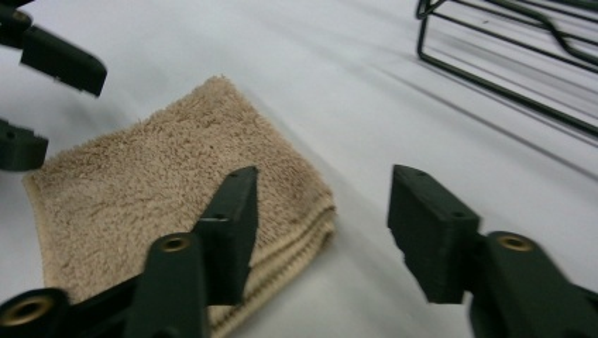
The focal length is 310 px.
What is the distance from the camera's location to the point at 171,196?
0.509 feet

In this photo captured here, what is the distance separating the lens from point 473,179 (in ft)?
0.51

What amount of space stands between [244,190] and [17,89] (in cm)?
28.2

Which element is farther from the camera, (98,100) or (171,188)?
(98,100)

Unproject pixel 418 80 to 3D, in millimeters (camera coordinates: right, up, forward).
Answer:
(77, 57, 196)

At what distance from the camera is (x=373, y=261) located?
139mm

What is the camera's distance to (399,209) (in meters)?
0.09

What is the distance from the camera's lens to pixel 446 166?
160mm

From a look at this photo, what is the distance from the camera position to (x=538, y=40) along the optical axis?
0.20 m

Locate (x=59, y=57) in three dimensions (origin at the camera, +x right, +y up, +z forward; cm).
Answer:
(-13.8, 6.5, 17.6)

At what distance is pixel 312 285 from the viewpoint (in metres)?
0.14

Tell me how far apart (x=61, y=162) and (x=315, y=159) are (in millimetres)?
143

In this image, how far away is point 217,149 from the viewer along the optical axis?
17.0 cm

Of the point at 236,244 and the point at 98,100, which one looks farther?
the point at 98,100

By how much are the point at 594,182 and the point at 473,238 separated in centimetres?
12.5

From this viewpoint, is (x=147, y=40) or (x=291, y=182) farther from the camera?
(x=147, y=40)

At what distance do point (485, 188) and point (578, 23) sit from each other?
15.2cm

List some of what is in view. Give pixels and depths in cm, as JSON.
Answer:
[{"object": "towel", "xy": [169, 190], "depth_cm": 15.7}, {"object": "rack", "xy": [515, 58], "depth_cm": 19.4}]
